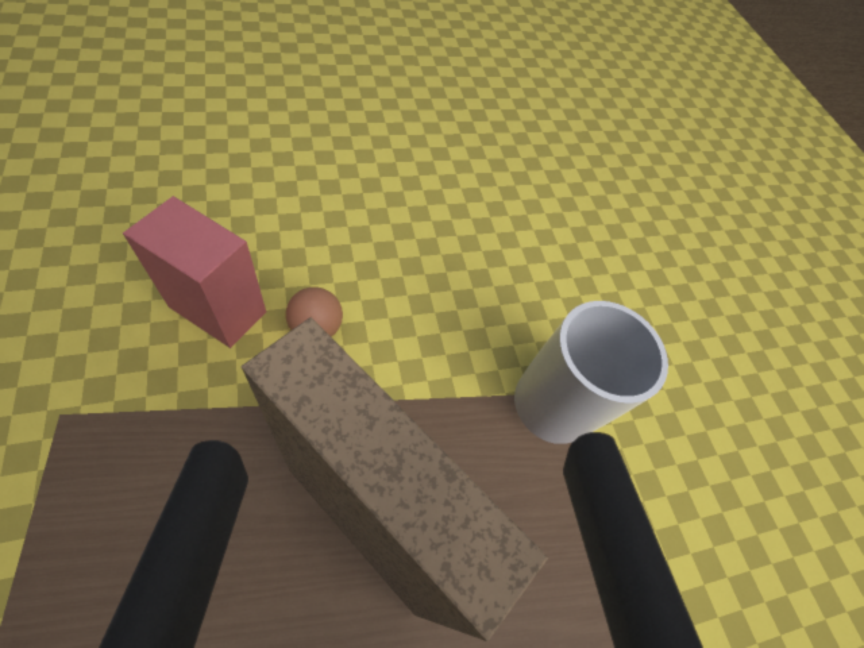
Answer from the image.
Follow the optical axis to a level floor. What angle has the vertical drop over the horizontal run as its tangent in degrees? ~59 deg.
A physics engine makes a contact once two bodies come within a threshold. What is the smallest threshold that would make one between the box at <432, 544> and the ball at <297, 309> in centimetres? ~7 centimetres.
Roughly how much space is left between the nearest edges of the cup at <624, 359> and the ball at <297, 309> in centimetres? ~15 centimetres.
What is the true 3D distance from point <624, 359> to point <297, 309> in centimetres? ~24 centimetres.
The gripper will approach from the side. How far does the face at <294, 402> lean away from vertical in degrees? ~90 deg.
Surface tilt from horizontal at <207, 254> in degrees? ~0 deg.
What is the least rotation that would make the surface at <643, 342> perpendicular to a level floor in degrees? ~0 deg.
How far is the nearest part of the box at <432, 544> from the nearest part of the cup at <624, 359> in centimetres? ~11 centimetres.
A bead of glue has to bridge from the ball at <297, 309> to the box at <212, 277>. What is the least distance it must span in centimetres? ~2 centimetres.
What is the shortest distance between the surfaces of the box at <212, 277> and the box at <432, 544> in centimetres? ~10 centimetres.
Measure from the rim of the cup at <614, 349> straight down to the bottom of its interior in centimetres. ~10 centimetres.
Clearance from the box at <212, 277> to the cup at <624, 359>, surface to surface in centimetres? ~21 centimetres.
